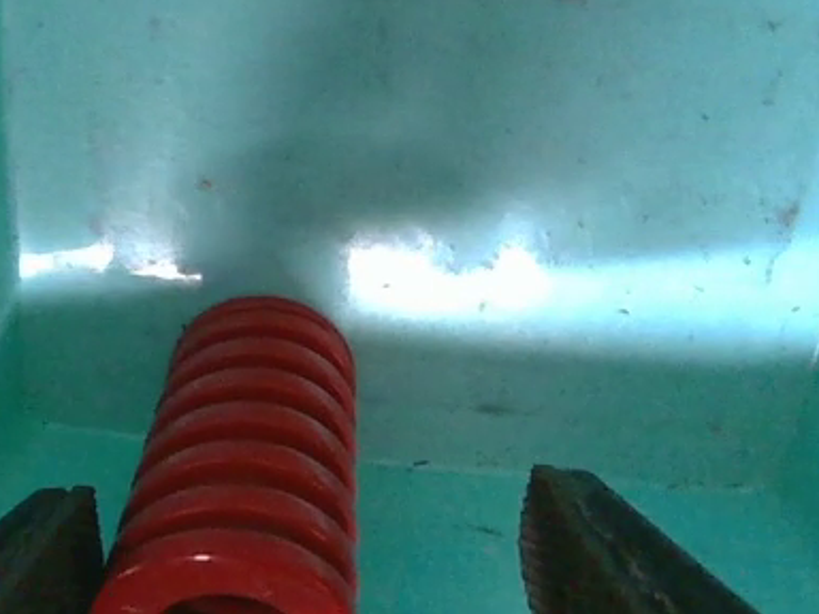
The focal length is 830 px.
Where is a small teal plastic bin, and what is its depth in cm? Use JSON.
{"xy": [468, 107], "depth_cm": 11.4}
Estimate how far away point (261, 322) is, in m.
0.119
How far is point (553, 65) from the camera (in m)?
0.111
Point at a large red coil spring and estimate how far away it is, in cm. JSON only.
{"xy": [237, 555], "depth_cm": 8.2}
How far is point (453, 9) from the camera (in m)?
0.109
